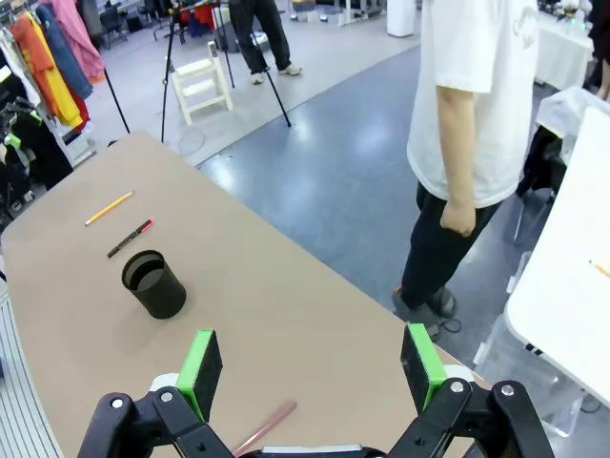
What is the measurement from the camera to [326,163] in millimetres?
2279

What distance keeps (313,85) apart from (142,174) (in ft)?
8.422

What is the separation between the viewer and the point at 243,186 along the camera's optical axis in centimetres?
221.7

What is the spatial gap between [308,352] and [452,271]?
0.747 meters

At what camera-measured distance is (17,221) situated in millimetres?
810

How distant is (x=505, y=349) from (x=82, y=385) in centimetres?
154.4

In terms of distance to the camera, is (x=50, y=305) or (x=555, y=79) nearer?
(x=50, y=305)

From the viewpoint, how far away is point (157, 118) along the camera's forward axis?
2.838 metres

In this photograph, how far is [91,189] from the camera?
850 mm

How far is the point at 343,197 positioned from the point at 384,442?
1.732m

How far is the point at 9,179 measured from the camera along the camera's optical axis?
220.3cm

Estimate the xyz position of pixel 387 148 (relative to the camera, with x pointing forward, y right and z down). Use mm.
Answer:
(2325, 573, -627)

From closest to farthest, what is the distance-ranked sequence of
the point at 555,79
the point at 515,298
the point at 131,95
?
the point at 515,298
the point at 555,79
the point at 131,95

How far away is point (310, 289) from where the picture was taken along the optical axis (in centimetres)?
59.5

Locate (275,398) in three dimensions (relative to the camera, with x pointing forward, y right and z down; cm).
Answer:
(48.0, -4.4, 23.9)

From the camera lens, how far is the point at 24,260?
0.702 meters

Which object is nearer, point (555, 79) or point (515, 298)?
point (515, 298)
